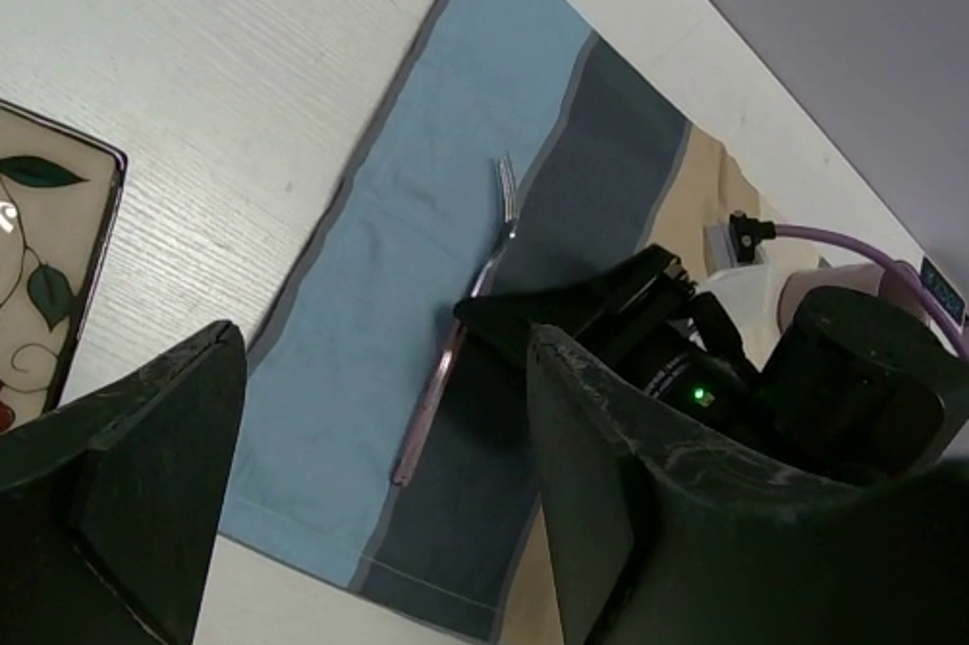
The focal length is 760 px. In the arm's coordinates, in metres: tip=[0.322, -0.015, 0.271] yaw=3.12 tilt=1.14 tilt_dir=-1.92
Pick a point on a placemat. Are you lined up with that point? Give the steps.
Placemat: pixel (508, 74)
Going straight down, the gripper lands at: (92, 355)
Gap right in the image ≈ 0.247 m
Gap up in the image ≈ 0.189 m
Image right, in the arm's axes = (cos(yaw), sin(yaw)) = (cos(3.12), sin(3.12)) = (-1.000, 0.022)
Image up, in the arm's axes = (-sin(yaw), cos(yaw)) = (-0.022, -1.000)
Move = gap right × image right + gap up × image up = 0.247 × (-1.000, 0.022) + 0.189 × (-0.022, -1.000) = (-0.251, -0.184) m
New position = tip + move = (0.322, -0.015) + (-0.251, -0.184) = (0.071, -0.199) m
Distance to move = √((-0.251)² + (-0.184)²) = 0.311 m
Lined up (within 0.02 m)? 0.311 ≥ 0.02, so no
